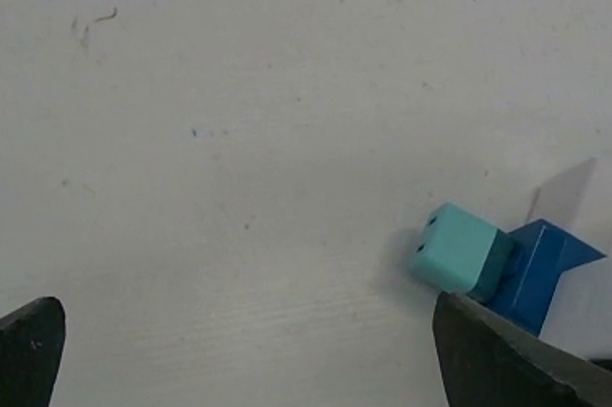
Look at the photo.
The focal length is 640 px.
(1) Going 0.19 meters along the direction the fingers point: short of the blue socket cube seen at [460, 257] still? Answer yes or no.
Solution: no
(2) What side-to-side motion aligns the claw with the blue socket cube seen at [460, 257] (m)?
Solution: 0.102 to the right
